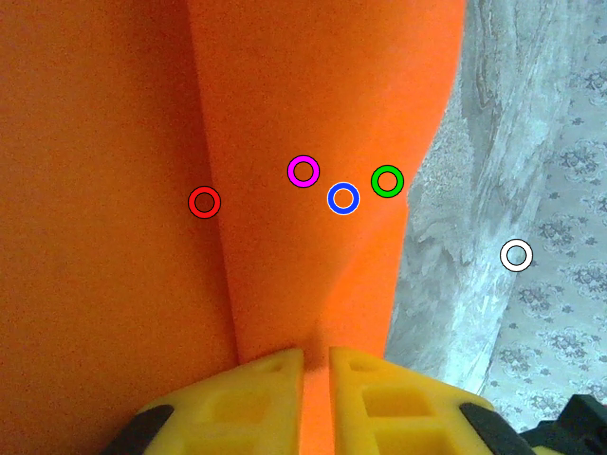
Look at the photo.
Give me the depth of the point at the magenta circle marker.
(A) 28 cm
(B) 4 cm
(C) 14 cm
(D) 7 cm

(D)

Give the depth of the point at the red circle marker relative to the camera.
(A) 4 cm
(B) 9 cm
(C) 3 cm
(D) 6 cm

(D)

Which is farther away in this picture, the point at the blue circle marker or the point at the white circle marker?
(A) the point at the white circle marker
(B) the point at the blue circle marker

(A)

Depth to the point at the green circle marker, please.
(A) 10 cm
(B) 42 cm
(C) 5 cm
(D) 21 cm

(A)

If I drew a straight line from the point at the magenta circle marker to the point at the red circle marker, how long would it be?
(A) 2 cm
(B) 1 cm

(A)

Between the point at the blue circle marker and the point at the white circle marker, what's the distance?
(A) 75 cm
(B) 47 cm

(B)

